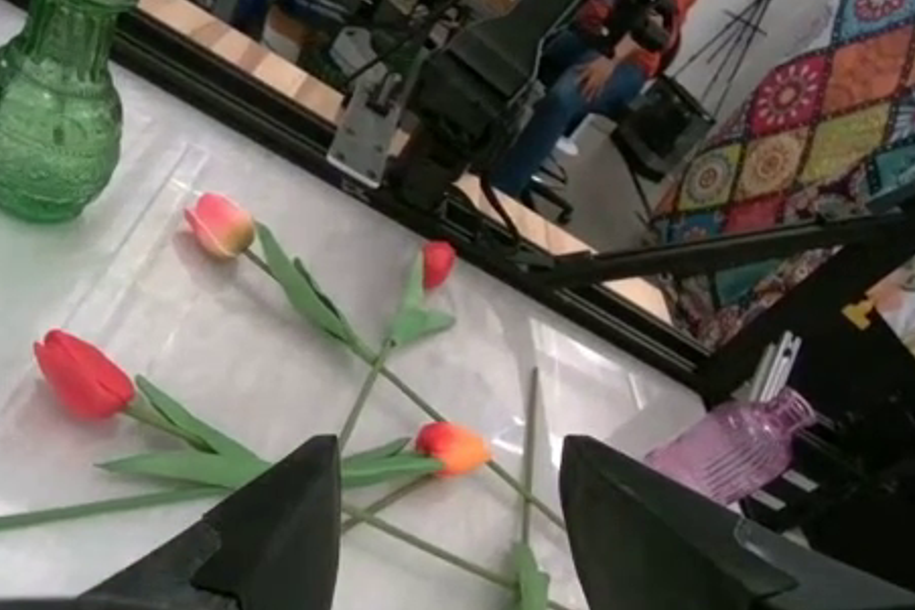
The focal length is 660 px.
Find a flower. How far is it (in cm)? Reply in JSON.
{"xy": [90, 382], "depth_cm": 29.1}
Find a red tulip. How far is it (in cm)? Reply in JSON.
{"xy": [451, 442], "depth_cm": 38.7}
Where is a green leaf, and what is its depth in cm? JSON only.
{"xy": [216, 442], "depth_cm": 32.4}
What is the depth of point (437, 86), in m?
0.507
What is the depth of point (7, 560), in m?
0.252
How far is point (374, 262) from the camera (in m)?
0.519
